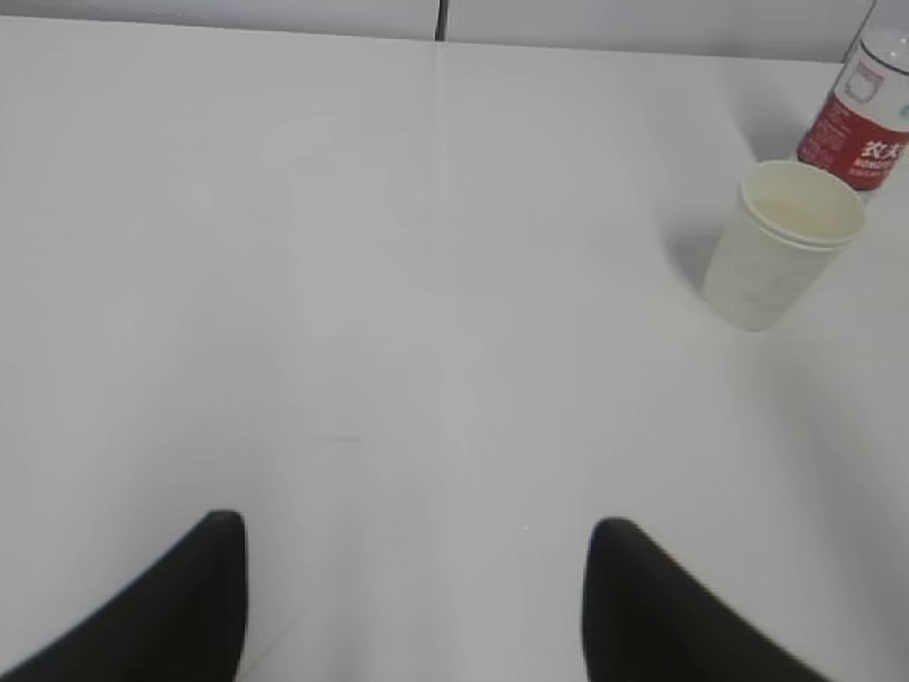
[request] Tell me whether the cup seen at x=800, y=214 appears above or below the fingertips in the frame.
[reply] above
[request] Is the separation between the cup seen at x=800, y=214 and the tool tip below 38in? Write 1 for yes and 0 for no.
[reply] 1
